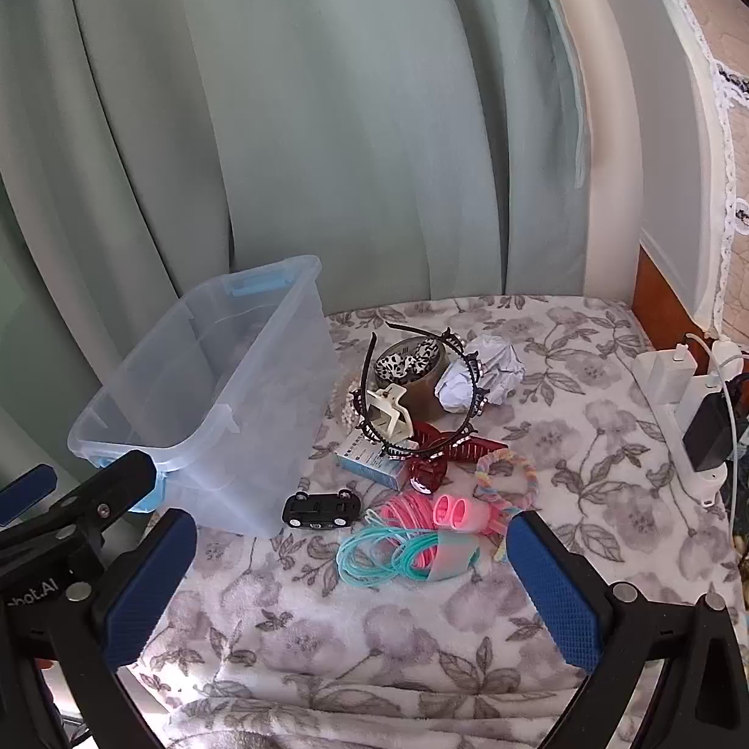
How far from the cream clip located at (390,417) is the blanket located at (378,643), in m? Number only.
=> 0.204
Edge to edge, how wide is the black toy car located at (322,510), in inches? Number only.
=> 1.4
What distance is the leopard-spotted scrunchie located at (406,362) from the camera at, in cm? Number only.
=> 35.8
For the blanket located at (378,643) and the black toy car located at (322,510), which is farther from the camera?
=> black toy car
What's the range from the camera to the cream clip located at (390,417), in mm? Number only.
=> 354
